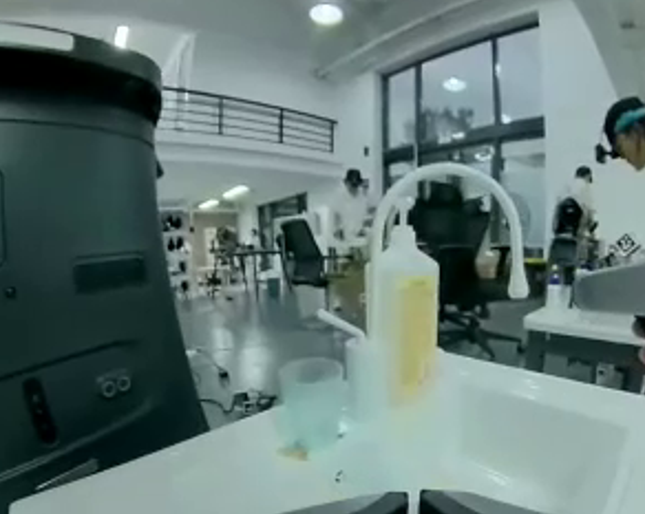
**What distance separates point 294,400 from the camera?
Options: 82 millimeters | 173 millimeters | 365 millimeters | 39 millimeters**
365 millimeters

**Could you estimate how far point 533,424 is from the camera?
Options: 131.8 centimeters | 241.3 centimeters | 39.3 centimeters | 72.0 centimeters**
39.3 centimeters

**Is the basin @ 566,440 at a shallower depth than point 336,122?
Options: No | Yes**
Yes

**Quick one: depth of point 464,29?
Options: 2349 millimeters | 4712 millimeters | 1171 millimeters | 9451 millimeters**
4712 millimeters

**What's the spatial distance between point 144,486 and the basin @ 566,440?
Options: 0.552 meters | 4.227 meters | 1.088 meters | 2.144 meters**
0.552 meters

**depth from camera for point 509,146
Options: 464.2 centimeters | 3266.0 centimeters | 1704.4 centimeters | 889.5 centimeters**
464.2 centimeters

